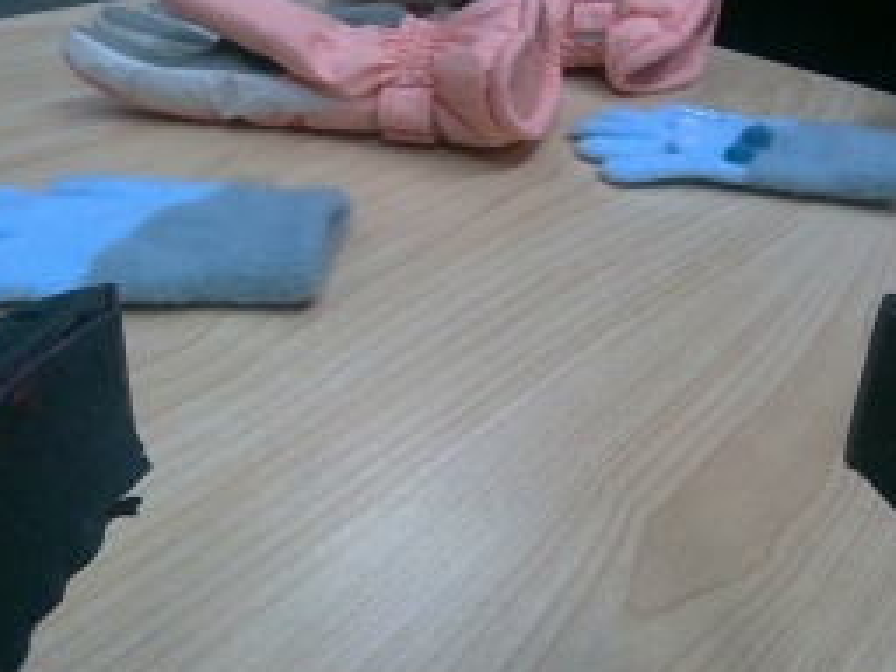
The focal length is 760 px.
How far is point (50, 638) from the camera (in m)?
0.136
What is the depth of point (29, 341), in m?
0.074
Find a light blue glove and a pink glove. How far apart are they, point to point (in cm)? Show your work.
Light blue glove: pixel (680, 145), depth ~ 31.3 cm
Pink glove: pixel (418, 78), depth ~ 29.8 cm
Offset in the image plane ~ 11.1 cm
Depth offset = 31.3 - 29.8 = 1.5 cm
Straight-line distance = sqrt(offset in the image plane**2 + depth offset**2) = sqrt(11.1**2 + 1.5**2) = 11.2 cm
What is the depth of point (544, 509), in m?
0.166
